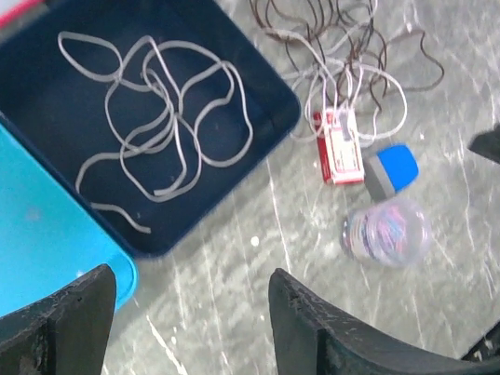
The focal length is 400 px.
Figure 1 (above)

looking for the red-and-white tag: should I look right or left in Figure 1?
right
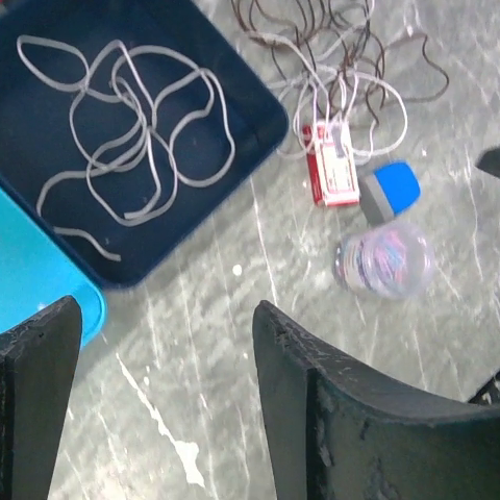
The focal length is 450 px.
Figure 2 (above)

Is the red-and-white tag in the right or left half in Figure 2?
right
